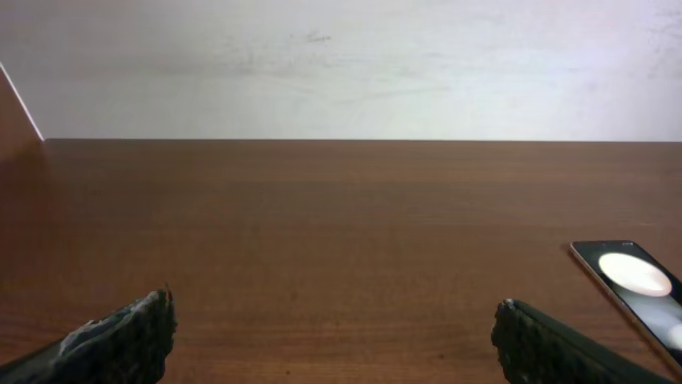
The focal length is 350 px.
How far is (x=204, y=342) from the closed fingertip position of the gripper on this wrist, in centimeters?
23.1

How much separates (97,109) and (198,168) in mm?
241

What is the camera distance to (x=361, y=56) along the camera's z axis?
0.548 meters

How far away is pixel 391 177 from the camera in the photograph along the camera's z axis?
0.508 metres

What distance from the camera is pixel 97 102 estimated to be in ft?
1.943

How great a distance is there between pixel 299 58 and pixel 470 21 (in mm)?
266

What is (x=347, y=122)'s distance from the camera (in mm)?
608

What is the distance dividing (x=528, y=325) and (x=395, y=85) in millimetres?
532

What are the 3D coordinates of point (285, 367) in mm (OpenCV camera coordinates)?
(-43, 132, 260)

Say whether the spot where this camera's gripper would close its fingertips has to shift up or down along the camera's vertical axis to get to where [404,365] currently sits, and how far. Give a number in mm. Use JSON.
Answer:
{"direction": "down", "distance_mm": 97}

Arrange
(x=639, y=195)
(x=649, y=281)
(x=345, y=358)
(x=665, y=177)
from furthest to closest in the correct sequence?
(x=665, y=177)
(x=639, y=195)
(x=649, y=281)
(x=345, y=358)

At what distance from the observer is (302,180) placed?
1.649ft

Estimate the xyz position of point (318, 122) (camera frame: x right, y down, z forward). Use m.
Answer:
(-0.042, -0.123, 0.609)

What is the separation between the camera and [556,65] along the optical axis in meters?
0.550

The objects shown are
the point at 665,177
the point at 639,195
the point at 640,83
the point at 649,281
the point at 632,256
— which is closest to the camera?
the point at 649,281

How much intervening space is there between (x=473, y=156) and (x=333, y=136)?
24.3cm

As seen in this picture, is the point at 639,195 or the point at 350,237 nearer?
the point at 350,237

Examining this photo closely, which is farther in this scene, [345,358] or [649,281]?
[649,281]

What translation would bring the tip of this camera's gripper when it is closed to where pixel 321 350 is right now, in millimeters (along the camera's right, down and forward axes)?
(-16, 91, 177)

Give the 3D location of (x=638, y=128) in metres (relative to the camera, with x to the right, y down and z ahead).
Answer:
(0.523, -0.113, 0.603)

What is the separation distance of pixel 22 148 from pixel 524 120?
2.858ft

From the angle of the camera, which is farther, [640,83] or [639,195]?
[640,83]

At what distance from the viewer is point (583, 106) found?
1.916 ft

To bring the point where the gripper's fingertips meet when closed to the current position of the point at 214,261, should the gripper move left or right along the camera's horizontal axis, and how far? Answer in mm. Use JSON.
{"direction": "left", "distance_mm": 131}

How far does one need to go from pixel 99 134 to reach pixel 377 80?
51.1cm

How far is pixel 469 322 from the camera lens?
29.4cm

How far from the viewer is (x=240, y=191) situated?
1.563 ft
